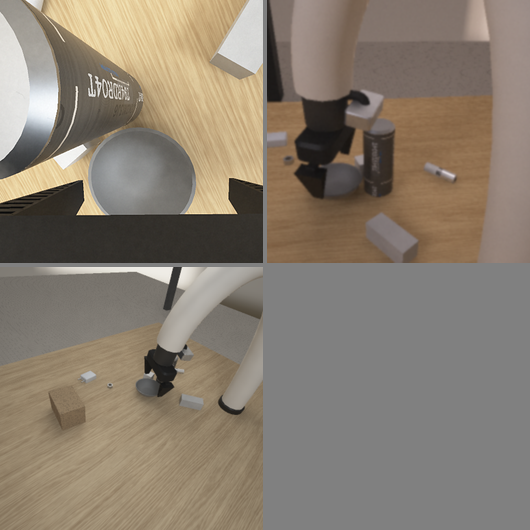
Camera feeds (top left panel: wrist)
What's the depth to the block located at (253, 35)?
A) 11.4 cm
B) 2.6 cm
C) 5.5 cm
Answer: A
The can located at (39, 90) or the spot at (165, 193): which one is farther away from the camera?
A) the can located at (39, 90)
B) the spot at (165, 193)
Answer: B
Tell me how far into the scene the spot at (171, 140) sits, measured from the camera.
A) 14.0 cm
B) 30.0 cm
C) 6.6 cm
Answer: A
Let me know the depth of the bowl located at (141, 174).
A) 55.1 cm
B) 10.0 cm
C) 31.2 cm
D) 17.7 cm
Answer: D
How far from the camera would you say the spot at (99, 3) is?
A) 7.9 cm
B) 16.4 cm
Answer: B
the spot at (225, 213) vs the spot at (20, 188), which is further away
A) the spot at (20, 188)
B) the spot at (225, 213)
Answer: A
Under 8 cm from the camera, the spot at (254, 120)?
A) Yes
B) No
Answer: B
